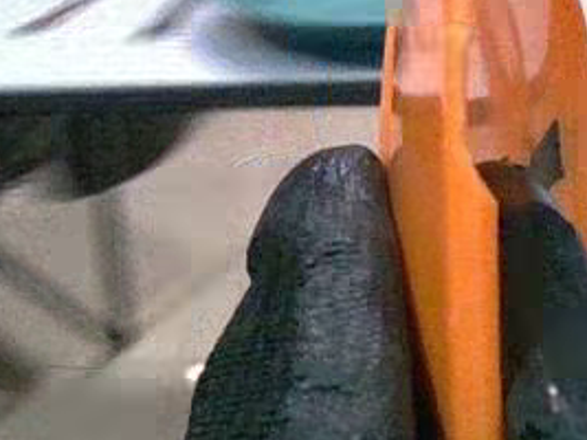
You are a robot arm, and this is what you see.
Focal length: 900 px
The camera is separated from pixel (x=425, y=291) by 7cm.
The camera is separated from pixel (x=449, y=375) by 6cm.
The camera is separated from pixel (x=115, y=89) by 52cm.
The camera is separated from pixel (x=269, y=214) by 8cm.
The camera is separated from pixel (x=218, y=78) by 52cm.
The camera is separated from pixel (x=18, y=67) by 55cm.
